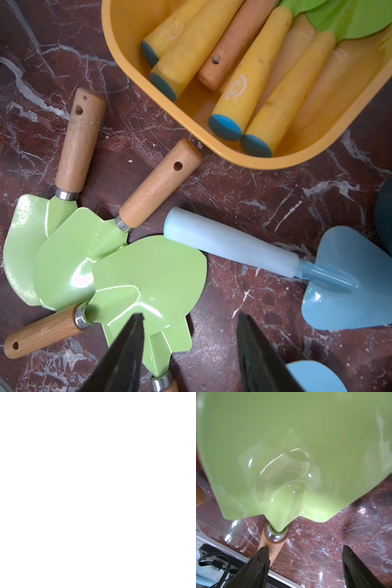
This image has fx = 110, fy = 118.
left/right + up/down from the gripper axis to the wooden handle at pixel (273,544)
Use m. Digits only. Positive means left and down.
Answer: +0.03, -0.01
